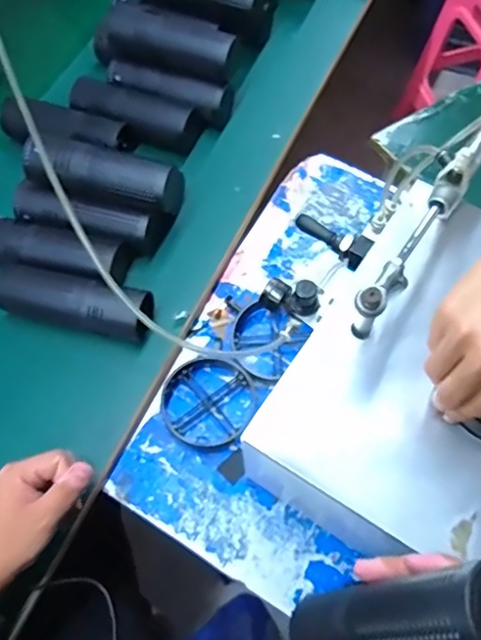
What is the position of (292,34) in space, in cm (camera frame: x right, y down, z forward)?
(7.9, -43.1, 85.7)

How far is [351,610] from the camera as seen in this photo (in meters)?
0.342

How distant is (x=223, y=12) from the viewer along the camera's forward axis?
765 millimetres

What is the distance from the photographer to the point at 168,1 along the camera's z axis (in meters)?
0.783

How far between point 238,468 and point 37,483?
0.639ft

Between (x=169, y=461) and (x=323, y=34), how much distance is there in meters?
0.672

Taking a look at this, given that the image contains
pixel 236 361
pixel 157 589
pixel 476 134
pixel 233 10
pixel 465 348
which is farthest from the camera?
pixel 157 589

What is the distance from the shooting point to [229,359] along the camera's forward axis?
2.022 feet

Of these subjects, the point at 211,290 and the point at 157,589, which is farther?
the point at 157,589

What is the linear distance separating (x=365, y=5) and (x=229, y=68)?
331 mm

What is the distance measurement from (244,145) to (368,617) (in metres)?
0.596

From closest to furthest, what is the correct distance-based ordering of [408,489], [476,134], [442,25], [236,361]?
[408,489]
[476,134]
[236,361]
[442,25]

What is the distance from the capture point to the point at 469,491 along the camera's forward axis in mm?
404

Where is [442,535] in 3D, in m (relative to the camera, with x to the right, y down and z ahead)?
(0.143, 0.153, 0.388)

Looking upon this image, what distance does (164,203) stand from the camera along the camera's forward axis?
0.607 m

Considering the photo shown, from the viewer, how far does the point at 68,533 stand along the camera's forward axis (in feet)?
1.747

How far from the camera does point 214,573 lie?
1171 millimetres

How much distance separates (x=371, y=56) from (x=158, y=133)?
134.2 cm

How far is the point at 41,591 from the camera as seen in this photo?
515 millimetres

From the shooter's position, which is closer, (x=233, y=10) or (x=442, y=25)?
(x=233, y=10)

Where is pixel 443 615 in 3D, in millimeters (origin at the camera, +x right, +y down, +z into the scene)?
(104, 151, 278)

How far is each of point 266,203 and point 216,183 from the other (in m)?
0.069

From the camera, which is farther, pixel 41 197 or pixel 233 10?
pixel 233 10
